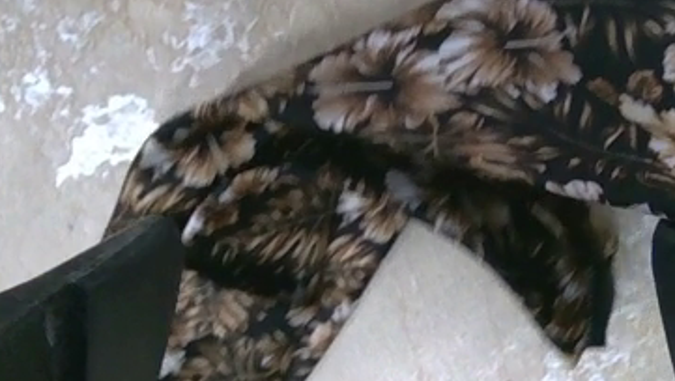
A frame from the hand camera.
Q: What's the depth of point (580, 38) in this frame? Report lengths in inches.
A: Looks like 6.9 in.
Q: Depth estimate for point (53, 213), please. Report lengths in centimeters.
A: I'd say 22.2 cm.
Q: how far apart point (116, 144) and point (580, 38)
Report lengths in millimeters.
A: 117 mm or so.
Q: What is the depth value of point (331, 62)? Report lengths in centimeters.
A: I'd say 18.9 cm.
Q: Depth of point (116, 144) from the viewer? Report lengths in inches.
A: Close to 8.3 in.
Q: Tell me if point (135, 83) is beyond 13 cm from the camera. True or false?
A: True
